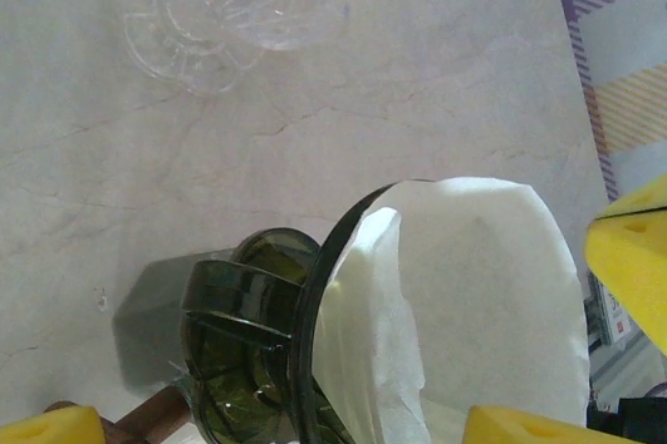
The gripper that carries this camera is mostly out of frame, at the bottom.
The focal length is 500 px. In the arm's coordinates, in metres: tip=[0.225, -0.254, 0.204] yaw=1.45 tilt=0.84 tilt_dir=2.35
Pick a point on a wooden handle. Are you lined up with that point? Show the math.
Wooden handle: pixel (133, 438)
Where the gripper would land, going straight down: (67, 370)
Gap right in the image: about 0.004 m
Gap up in the image: about -0.018 m
Image right, in the arm's axes = (cos(yaw), sin(yaw)) = (cos(1.45), sin(1.45)) = (0.121, 0.993)
Image up, in the arm's axes = (-sin(yaw), cos(yaw)) = (-0.993, 0.121)
Move = gap right * image right + gap up * image up = 0.004 * (0.121, 0.993) + (-0.018) * (-0.993, 0.121) = (0.018, 0.002) m
Goal = tip + move = (0.225, -0.254) + (0.018, 0.002) = (0.243, -0.252) m
Distance to move = sqrt(0.018^2 + 0.002^2) = 0.018 m
Lined up (within 0.02 m)? 0.018 < 0.02, so yes
